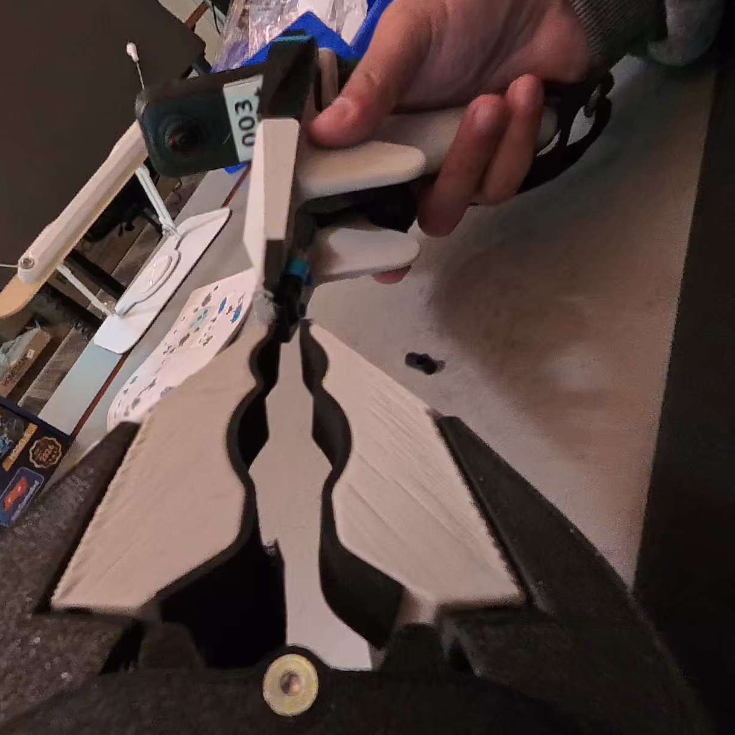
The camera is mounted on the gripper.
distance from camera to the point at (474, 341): 10 in
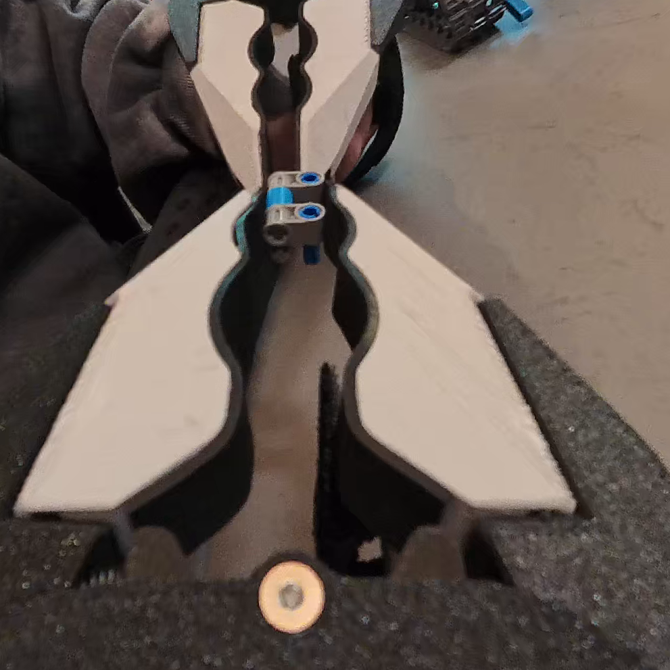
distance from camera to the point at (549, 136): 10 in
